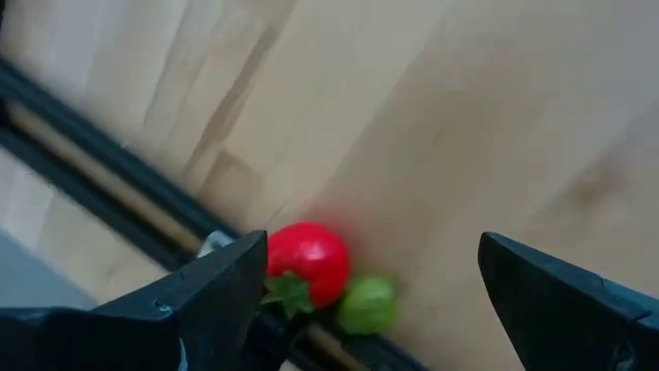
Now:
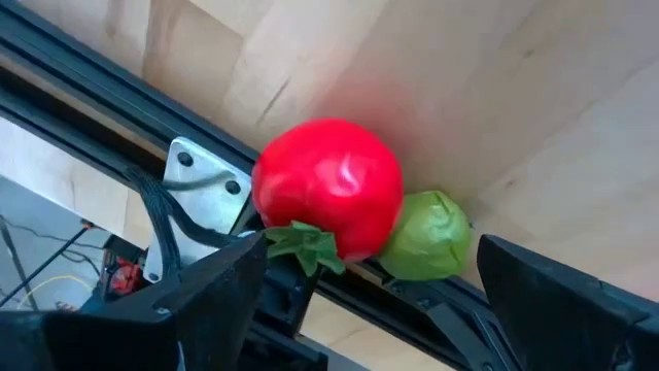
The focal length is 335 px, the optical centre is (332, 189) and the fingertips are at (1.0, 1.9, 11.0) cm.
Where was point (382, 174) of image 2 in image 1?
[337, 251]
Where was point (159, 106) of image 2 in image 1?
[202, 214]
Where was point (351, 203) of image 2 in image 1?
[319, 264]
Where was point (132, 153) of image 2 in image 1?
[175, 244]
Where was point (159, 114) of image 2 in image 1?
[202, 218]
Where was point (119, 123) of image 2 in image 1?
[174, 222]
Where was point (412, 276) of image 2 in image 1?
[360, 329]
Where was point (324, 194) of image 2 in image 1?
[303, 258]
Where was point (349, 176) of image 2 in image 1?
[318, 249]
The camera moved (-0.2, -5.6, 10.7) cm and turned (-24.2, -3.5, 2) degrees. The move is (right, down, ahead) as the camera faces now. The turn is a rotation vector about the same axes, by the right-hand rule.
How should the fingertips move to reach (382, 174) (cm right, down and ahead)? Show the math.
Match in image 1: (337, 251)
Lens distortion: small
With the camera's turn undone = (337, 251) rotated by (24.2, 3.5, -2) degrees = (358, 107)
Parallax in y = 107 − 174 = -67 px
Pixels from centre = 107 − 189 = -82 px
Depth = (focal length × move down − pixels from centre × move ahead) ÷ parallax = (335 × (-5.6) − (-82) × 10.7) ÷ (-67) = (-1876 − (-877.4)) ÷ (-67) = -998.6 ÷ (-67) = 14.9 cm
Right of the camera = (x − centre x) × depth ÷ focal length = (382 − 332) × 14.9 ÷ 335 = 2.2 cm
Down from the camera = (y − centre y) × depth ÷ focal length = (174 − 189) × 14.9 ÷ 335 = -0.7 cm
From the fingertips = (right, down, depth) − fingertips = (2.2, -0.7, 14.9) − (1.0, 1.9, 11.0) = (1.2, -2.6, 3.9) cm
If I closed now, would that point be between the fingertips? no
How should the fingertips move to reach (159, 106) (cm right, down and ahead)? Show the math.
Match in image 1: (202, 214)
Lens distortion: small
With the camera's turn undone = (202, 214) rotated by (24.2, 3.5, -2) degrees = (217, 73)
Parallax in x = 217 − 159 = 58 px
Pixels from centre = 217 − 332 = -115 px
Depth = (focal length × move right − pixels from centre × move ahead) ÷ parallax = (335 × (-0.2) − (-115) × 10.7) ÷ 58 = (-67 − (-1230.5)) ÷ 58 = 1163.5 ÷ 58 = 20.1 cm
Right of the camera ≈ -10.6 cm
Down from the camera ≈ -5.0 cm
From the fingertips = (right, down, depth) − fingertips = (-10.6, -5.0, 20.1) − (1.0, 1.9, 11.0) = (-11.6, -6.9, 9.1) cm
If I closed now, would that point be between the fingertips? no
